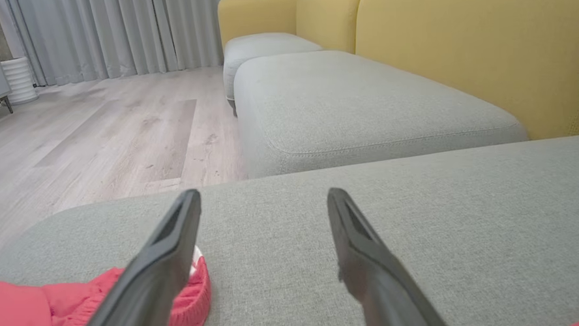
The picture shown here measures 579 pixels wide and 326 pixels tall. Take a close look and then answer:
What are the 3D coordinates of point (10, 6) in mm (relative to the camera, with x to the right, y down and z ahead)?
(-2739, -1552, 2881)

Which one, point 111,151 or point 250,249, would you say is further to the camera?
point 111,151

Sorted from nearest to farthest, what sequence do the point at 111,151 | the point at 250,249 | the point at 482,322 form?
1. the point at 482,322
2. the point at 250,249
3. the point at 111,151

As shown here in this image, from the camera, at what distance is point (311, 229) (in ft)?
1.033

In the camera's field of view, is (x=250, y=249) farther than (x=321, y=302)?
Yes

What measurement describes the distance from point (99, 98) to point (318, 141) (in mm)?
2560

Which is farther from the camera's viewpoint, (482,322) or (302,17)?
(302,17)

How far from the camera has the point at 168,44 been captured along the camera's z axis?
3.375 metres

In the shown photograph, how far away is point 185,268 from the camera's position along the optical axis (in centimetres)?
7.9

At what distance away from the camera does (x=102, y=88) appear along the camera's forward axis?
2.861 meters

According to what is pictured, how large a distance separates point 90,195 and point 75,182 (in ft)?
0.572

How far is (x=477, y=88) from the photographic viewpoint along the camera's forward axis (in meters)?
0.860

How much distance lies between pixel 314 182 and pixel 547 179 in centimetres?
26.5

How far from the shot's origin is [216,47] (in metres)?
3.488

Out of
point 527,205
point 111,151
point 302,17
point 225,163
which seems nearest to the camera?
point 527,205

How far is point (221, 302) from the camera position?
0.785ft

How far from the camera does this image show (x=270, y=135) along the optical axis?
2.213ft

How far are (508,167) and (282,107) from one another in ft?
1.607

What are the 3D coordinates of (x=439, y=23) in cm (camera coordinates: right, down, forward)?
(44.6, -41.4, 98.7)

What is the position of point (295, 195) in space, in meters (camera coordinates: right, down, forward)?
(0.006, 0.040, 0.384)

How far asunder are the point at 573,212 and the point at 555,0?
0.554 m

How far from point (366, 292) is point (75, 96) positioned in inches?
129.66

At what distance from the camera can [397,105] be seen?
70.9cm
